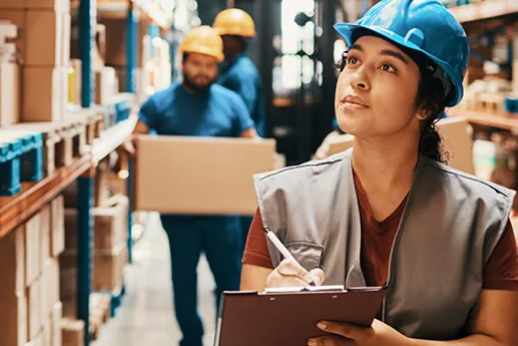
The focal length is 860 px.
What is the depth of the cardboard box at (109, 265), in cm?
570.7
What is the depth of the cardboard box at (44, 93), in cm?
356.1
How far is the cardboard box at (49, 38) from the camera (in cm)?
358.6
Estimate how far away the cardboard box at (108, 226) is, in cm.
567.2
